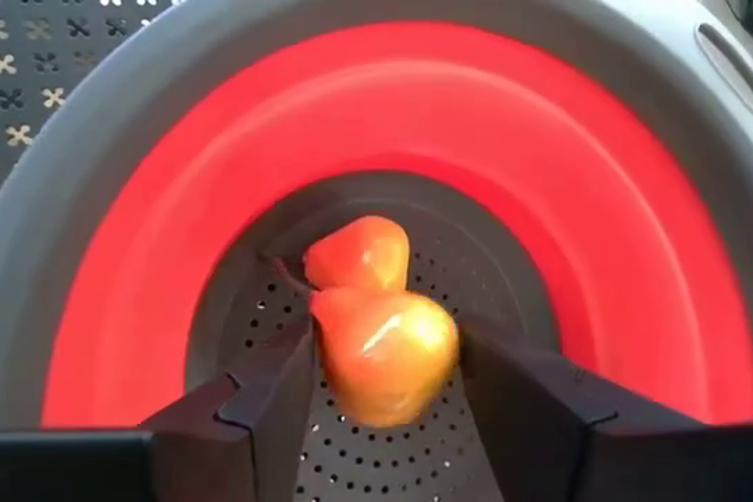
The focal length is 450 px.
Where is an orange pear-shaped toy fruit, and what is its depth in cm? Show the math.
Location: (389, 340)
Edges: (384, 292), (384, 426)
Span in pixels = 426 - 292 = 134 px
Real span ≈ 2.7 cm
Depth = focal length · real span / span in pixels = 450 · 2.7 / 134 = 9.1 cm
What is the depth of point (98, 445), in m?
0.034
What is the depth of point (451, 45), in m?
0.115
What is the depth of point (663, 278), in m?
0.142
